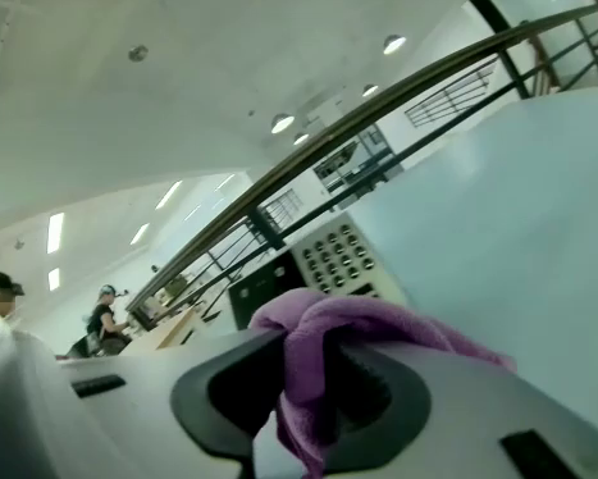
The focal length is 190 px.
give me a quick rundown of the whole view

The view is tilted, with dark gripper fingers at the bottom holding a purple cloth. Behind it there's a pale panel with rows of round dark buttons or holes, next to a pale blue surface and a long railing. A person in dark clothes is off to the left, under a white ceiling with lights.

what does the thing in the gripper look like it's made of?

It looks like soft, fuzzy fabric, similar to towelling or microfibre.

Is the surface at (369,121) more distant from the camera than 1 m? (Y/N)

N

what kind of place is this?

It's a large indoor space with white walls, ceiling lights and a railing running across the view.

Need depth of the keypad located at (334,254) from the camera. No need to be exact.

0.16 m

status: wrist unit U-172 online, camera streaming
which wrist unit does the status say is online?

The status says wrist unit U-172 is online.

